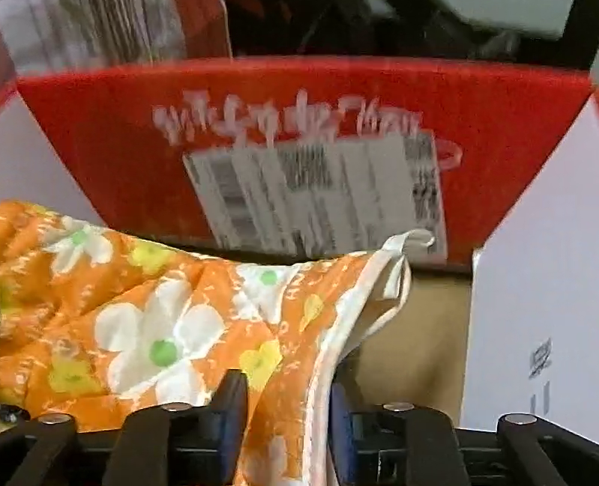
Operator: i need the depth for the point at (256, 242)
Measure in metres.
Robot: 0.312m.
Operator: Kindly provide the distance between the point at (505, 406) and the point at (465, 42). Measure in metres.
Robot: 0.569m.
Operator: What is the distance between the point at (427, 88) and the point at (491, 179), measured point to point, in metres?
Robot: 0.054m.
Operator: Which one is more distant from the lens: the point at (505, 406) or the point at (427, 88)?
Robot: The point at (427, 88).
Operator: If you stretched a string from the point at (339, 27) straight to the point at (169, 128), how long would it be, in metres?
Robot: 0.728m.
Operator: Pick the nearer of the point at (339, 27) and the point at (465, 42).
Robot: The point at (465, 42).
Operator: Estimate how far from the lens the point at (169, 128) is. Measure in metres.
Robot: 0.276m.
